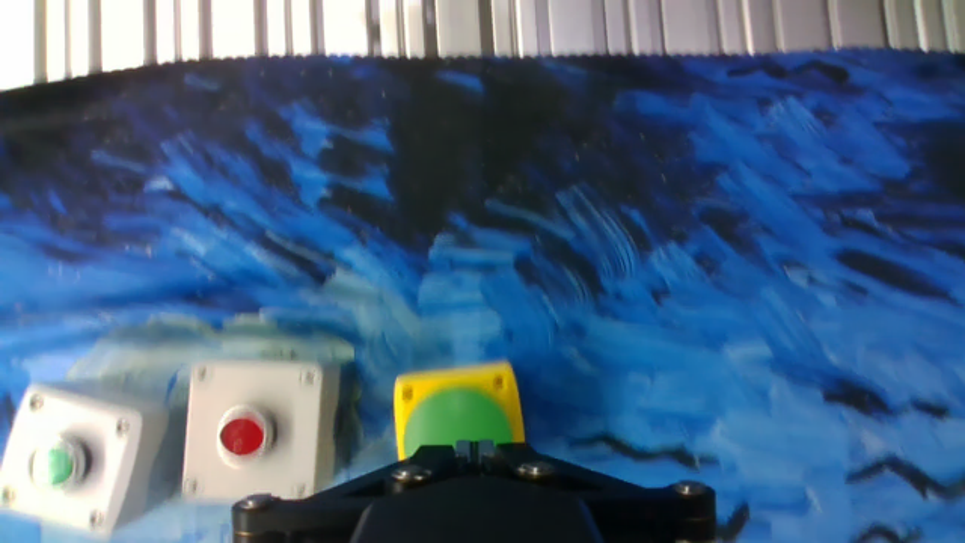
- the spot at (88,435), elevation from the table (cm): 6.9
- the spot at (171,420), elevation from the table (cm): 3.1
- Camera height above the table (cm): 44.7
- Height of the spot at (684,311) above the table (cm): 0.0
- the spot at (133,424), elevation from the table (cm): 6.7
